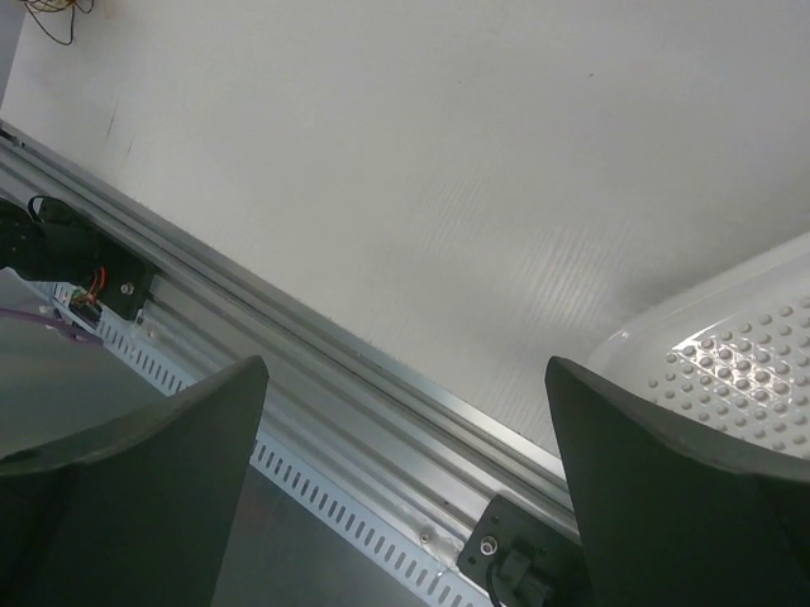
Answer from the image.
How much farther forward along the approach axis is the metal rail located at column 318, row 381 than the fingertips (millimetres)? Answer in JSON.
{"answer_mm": 150}
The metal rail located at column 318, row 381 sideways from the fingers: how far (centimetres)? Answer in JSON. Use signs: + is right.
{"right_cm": -8.2}
